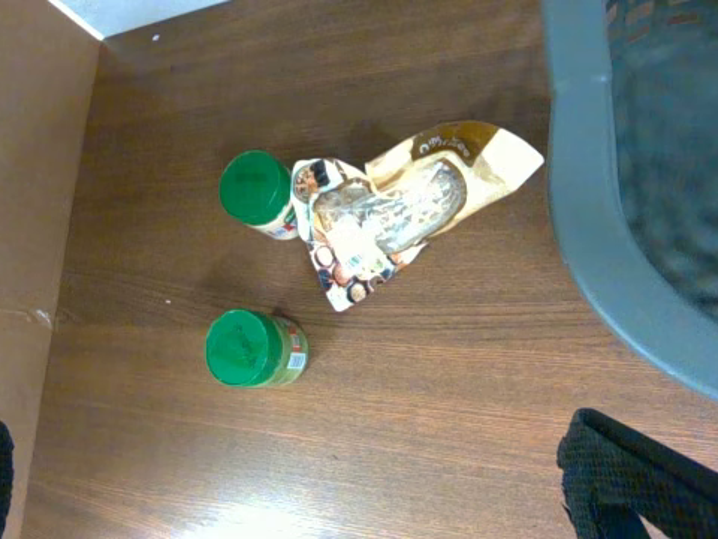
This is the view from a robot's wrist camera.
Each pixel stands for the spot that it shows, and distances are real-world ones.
**Can you estimate how far the point at x=410, y=436 is from the point at x=99, y=509?**
38cm

**Say the depth of the point at x=226, y=201.**
45cm

**What's the range from the camera to the point at x=630, y=416?**
38cm

**Which one is farther, camera-wise: the point at x=667, y=502 or the point at x=99, y=509?**
the point at x=99, y=509

**In the actual world, the point at x=715, y=282 is how far from the point at x=667, y=502?**
35cm

